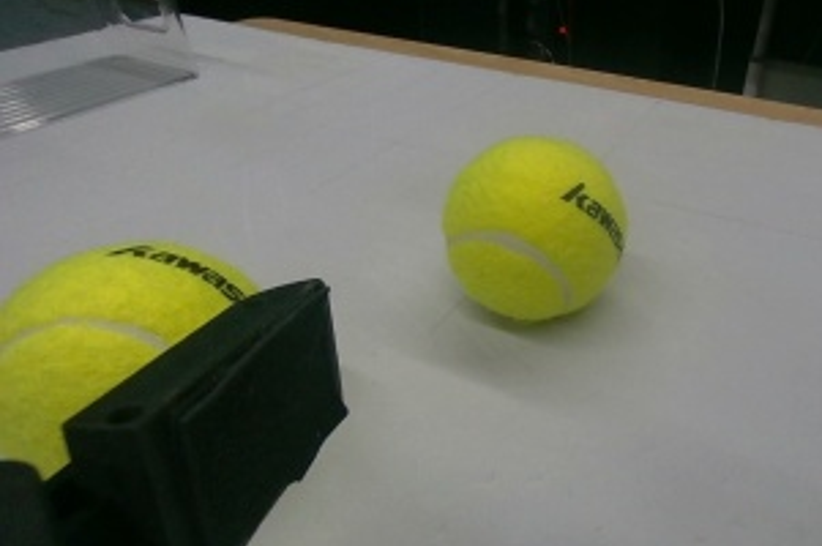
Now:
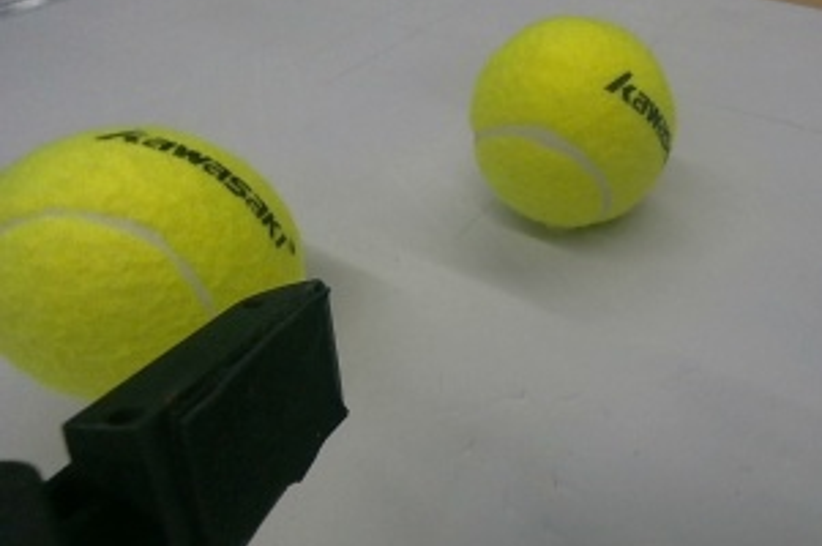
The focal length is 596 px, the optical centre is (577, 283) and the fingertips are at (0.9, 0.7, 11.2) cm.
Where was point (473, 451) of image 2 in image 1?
[444, 534]
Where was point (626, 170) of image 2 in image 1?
[583, 268]
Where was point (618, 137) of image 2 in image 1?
[574, 240]
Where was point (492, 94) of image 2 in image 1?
[462, 204]
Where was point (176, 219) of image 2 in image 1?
[177, 324]
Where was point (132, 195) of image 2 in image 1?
[139, 303]
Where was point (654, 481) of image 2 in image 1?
out of view
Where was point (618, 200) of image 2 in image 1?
[578, 295]
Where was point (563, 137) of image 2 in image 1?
[525, 241]
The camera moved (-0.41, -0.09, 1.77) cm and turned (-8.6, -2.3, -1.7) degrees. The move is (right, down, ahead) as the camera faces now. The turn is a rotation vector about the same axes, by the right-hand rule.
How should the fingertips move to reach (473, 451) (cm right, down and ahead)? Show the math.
Same point in image 1: (444, 534)
Lens distortion: small
Corrected for the turn = (444, 534) rotated by (8.6, 2.3, 1.7) degrees = (469, 429)
Parallax in y = 429 - 451 = -22 px
Pixels from centre = 429 - 283 = 146 px
Depth = (focal length * move down - pixels from centre * move ahead) / parallax = (596 * (-0.09) - 146 * 1.77) / (-22) = (-53.64 - 258.42) / (-22) = -312.06 / (-22) = 14.2 cm
Right of the camera = (x - centre x) * depth / focal length = (473 - 577) * 14.2 / 596 = -2.5 cm
Down from the camera = (y - centre y) * depth / focal length = (451 - 283) * 14.2 / 596 = 4.0 cm
Offset = (right, down, depth) - fingertips = (-2.5, 4.0, 14.2) - (0.9, 0.7, 11.2) = (-3.4, 3.3, 3.0) cm
If I closed now, would that point be between the fingertips? no
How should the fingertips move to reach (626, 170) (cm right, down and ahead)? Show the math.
Same point in image 1: (583, 268)
Lens distortion: small
Corrected for the turn = (583, 268) rotated by (8.6, 2.3, 1.7) degrees = (609, 178)
Parallax in x = 609 - 626 = -17 px
Pixels from centre = 609 - 577 = 32 px
Depth = (focal length * move right - pixels from centre * move ahead) / parallax = (596 * (-0.41) - 32 * 1.77) / (-17) = (-244.36 - 56.64) / (-17) = -301 / (-17) = 17.7 cm
Right of the camera = (x - centre x) * depth / focal length = (626 - 577) * 17.7 / 596 = 1.5 cm
Down from the camera = (y - centre y) * depth / focal length = (170 - 283) * 17.7 / 596 = -3.4 cm
Offset = (right, down, depth) - fingertips = (1.5, -3.4, 17.7) - (0.9, 0.7, 11.2) = (0.6, -4.1, 6.5) cm
If I closed now, would that point be between the fingertips? no
